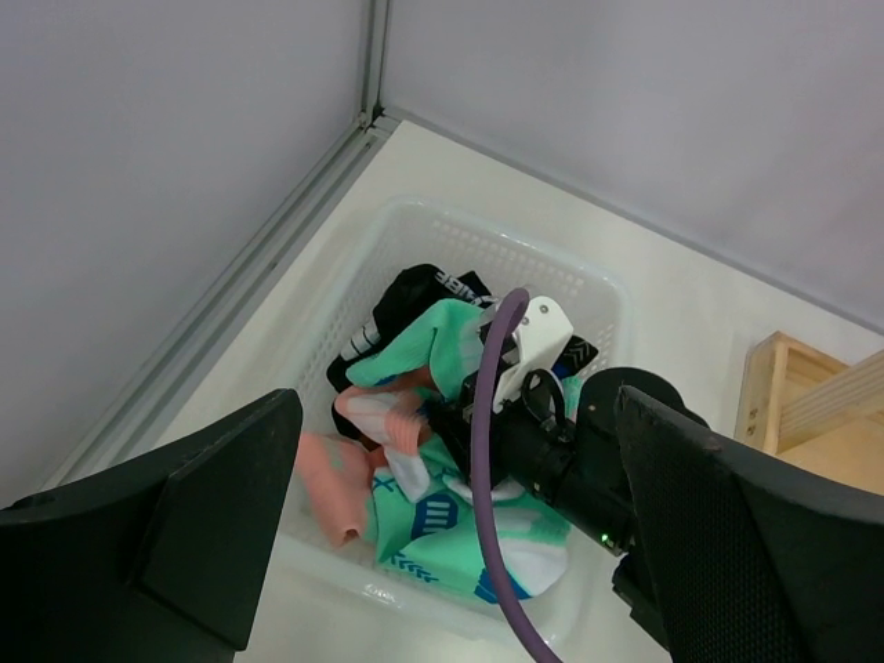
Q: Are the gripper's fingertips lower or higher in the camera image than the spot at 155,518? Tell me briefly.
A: The gripper's fingertips are higher in the camera image.
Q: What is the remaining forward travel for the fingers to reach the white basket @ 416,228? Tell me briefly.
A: Around 13.8 inches to go.
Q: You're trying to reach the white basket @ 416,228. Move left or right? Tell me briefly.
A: Confirmed: left.
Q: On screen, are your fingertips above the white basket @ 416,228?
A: No.
